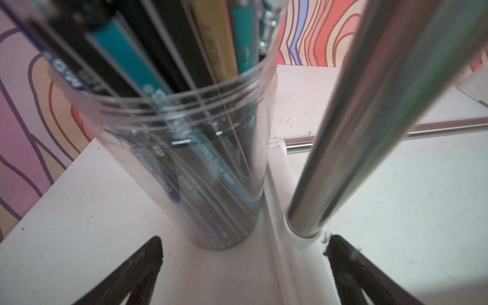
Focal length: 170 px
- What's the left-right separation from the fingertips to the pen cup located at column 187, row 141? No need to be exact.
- Left by 2 centimetres
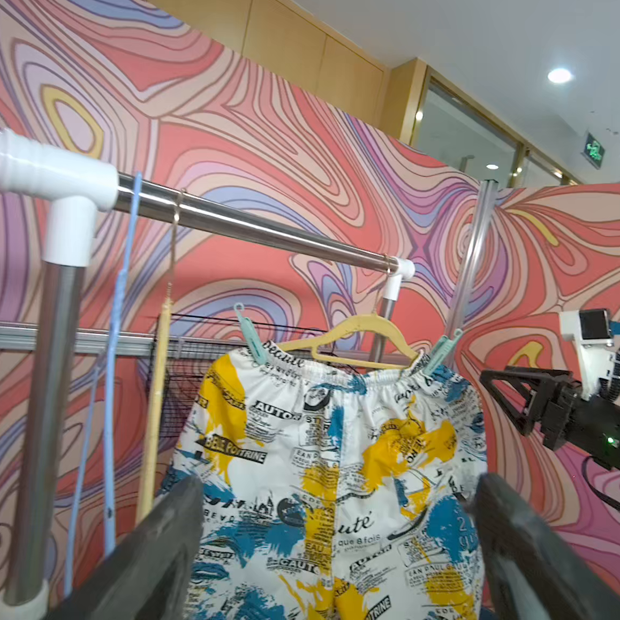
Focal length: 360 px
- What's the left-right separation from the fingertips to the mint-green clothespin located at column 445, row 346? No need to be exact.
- Right by 15 centimetres
